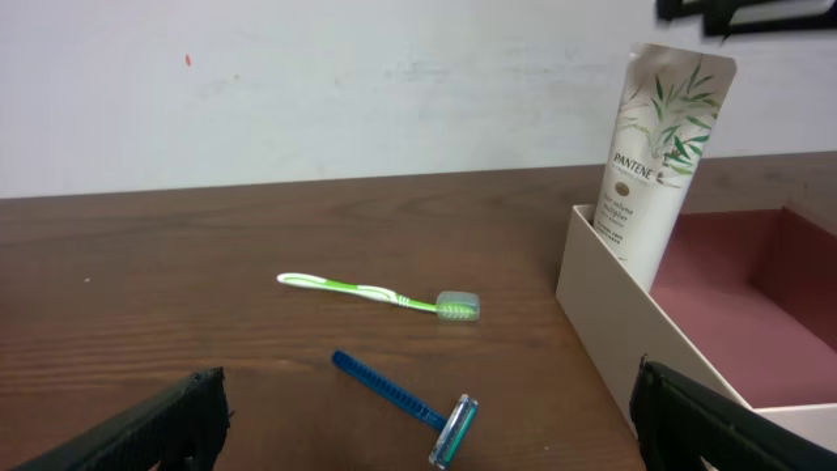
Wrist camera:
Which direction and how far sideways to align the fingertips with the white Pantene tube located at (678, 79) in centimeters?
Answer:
Right: 14.6 cm
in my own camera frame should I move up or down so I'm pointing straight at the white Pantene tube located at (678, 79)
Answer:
Up
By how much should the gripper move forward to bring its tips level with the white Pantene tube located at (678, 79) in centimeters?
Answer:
About 18.3 cm
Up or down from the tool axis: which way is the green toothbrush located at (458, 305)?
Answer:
Down
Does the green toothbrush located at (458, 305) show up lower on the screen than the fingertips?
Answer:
No
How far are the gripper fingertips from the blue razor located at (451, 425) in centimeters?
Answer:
About 18.4 cm
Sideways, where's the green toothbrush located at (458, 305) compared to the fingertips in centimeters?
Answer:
Right: 3.1 cm
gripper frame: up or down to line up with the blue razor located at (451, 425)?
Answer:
Down
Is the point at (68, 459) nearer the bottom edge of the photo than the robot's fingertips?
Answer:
Yes
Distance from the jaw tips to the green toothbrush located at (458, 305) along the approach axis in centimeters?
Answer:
About 22.3 cm
